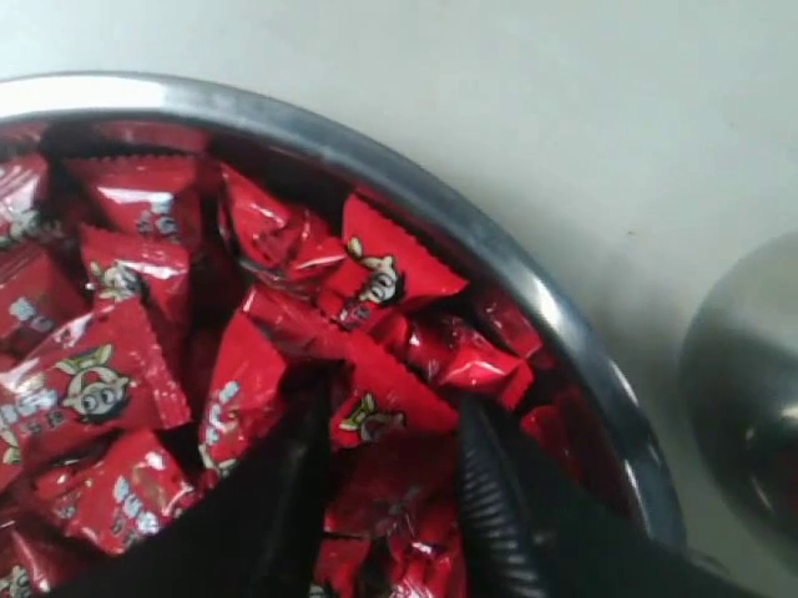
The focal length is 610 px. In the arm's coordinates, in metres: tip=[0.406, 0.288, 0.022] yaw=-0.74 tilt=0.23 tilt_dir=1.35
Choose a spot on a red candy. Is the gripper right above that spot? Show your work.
Red candy: at (97, 379)
Where the gripper would land: (401, 406)
Gap right in the picture ~ -0.063 m
Gap up in the picture ~ 0.007 m
Picture right, in the arm's axes = (cos(yaw), sin(yaw)) = (cos(-0.74), sin(-0.74)) = (0.738, -0.674)
Picture up, in the arm's axes = (-sin(yaw), cos(yaw)) = (0.674, 0.738)
Move = gap right * picture right + gap up * picture up = -0.063 * (0.738, -0.674) + 0.007 * (0.674, 0.738) = (-0.042, 0.048) m
Goal = tip + move = (0.406, 0.288) + (-0.042, 0.048) = (0.364, 0.336) m
Length of the move = sqrt((-0.042)**2 + 0.048**2) = 0.064 m
Lined up (within 0.02 m)? 0.064 >= 0.02, so no
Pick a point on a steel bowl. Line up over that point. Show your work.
Steel bowl: at (253, 130)
Where the gripper would land: (401, 406)
Gap right in the picture ~ -0.029 m
Gap up in the picture ~ 0.059 m
Picture right, in the arm's axes = (cos(yaw), sin(yaw)) = (cos(-0.74), sin(-0.74)) = (0.738, -0.674)
Picture up, in the arm's axes = (-sin(yaw), cos(yaw)) = (0.674, 0.738)
Move = gap right * picture right + gap up * picture up = -0.029 * (0.738, -0.674) + 0.059 * (0.674, 0.738) = (0.018, 0.063) m
Goal = tip + move = (0.406, 0.288) + (0.018, 0.063) = (0.424, 0.351) m
Length of the move = sqrt(0.018**2 + 0.063**2) = 0.066 m
Lined up before moving (within 0.02 m)? 0.066 >= 0.02, so no
